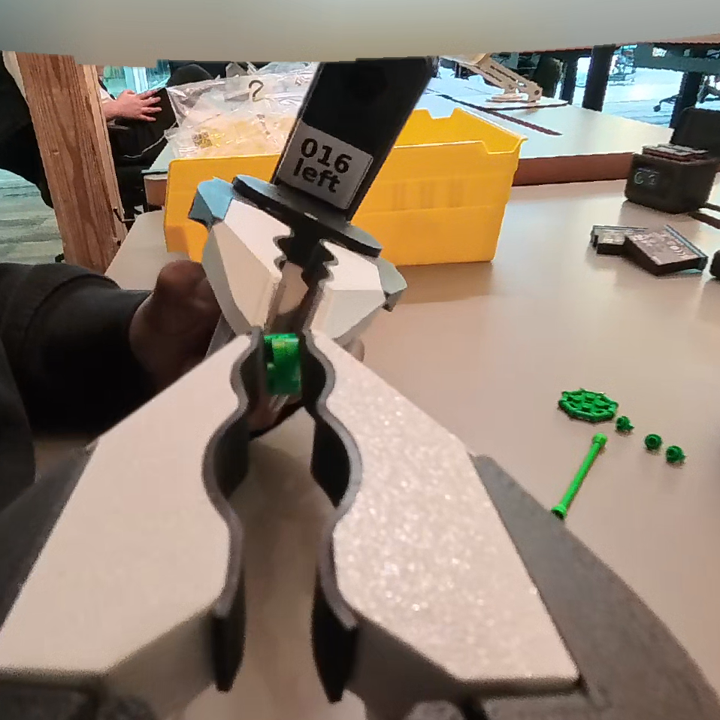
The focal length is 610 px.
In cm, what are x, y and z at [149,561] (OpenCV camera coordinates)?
(-2.7, 2.5, 7.2)

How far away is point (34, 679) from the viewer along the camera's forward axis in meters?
0.058

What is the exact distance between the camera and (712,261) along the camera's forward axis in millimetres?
512

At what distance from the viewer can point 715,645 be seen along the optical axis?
218 millimetres

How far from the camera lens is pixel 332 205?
298 mm

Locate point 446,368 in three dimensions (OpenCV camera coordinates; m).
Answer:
(0.051, 0.007, 0.388)

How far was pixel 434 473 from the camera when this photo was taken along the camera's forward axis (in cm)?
9.2

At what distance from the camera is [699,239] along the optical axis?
60.9 cm

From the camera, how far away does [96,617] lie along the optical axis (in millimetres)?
65

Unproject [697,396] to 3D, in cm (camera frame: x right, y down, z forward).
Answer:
(18.4, 2.2, 36.2)

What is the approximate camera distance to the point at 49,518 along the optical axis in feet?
0.251

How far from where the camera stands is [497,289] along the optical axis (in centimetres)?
50.0
